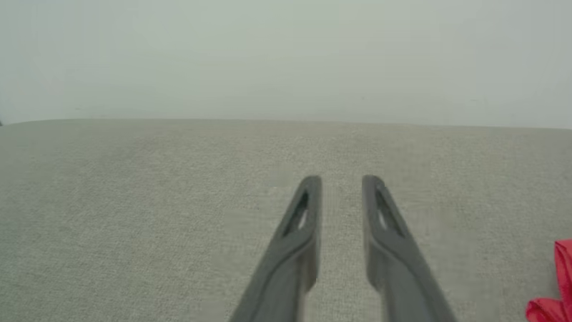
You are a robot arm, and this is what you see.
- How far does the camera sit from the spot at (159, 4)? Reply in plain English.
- 70.2cm or so.
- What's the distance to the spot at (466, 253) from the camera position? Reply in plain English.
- I'd say 27.6cm.
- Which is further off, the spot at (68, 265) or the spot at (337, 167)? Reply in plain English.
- Probably the spot at (337, 167).
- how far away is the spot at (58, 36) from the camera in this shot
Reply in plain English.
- I'd estimate 81.2cm.
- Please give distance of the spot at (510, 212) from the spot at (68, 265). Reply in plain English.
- ~41.0cm
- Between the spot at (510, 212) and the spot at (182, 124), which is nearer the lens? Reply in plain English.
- The nearer one is the spot at (510, 212).
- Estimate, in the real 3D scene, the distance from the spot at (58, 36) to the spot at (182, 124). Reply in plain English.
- My estimate is 43.7cm.
